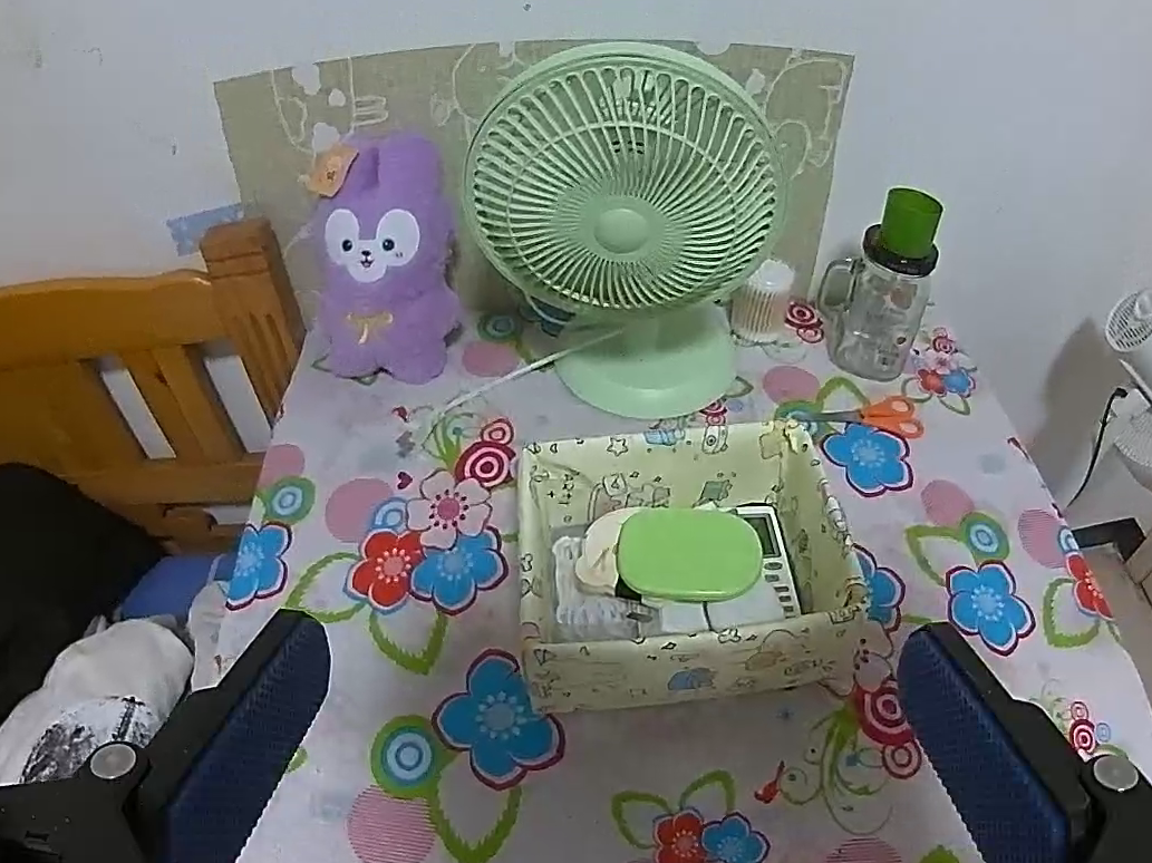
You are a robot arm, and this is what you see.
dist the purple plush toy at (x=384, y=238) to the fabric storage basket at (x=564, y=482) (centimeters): 27.6
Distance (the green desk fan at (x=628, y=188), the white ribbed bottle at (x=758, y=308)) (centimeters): 29.1
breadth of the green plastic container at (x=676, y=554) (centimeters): 9.2
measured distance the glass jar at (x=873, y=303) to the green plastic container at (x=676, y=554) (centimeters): 32.3
